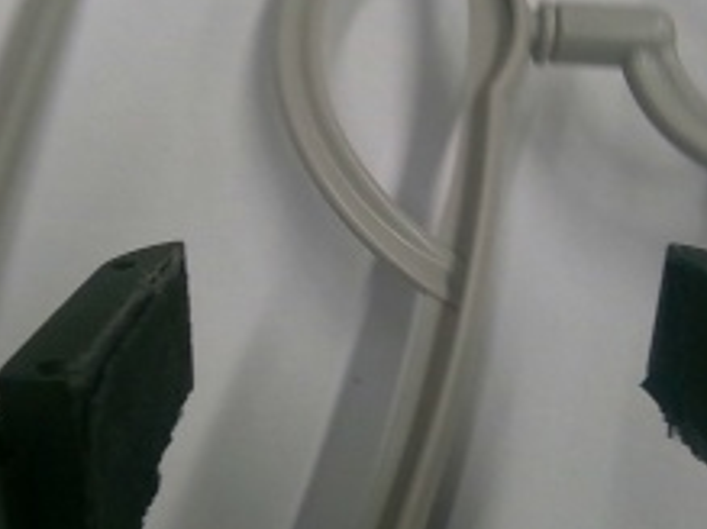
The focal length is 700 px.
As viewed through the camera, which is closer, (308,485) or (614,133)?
(308,485)

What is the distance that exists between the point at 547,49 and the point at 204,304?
0.101 meters

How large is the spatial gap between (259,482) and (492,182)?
0.081 metres

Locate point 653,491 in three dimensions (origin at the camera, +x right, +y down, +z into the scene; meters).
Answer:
(0.060, 0.045, 0.139)

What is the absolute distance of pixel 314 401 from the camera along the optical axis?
13.4 cm

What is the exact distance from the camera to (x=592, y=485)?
13.7cm

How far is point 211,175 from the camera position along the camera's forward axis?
0.489 feet

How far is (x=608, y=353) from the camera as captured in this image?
5.87 inches

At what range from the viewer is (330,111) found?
6.17 inches

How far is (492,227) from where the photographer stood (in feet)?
0.507

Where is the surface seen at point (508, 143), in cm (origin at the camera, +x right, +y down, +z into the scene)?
(3.7, -2.9, 16.6)

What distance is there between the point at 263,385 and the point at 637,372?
7.9cm

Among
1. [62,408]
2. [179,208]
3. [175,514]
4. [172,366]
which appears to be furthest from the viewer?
[179,208]

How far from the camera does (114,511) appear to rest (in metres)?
0.071

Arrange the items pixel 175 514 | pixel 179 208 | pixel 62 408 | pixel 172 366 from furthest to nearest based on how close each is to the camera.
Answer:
pixel 179 208 > pixel 175 514 > pixel 172 366 > pixel 62 408

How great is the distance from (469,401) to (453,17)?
0.328 feet

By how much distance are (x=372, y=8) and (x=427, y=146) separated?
4.2cm

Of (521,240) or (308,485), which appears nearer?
(308,485)

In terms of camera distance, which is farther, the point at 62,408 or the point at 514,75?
the point at 514,75

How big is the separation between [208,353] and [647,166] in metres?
0.114

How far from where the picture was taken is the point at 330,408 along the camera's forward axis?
134 millimetres

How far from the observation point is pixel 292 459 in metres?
0.129

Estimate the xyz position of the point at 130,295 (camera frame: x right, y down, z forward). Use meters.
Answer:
(-0.026, 0.003, 0.081)
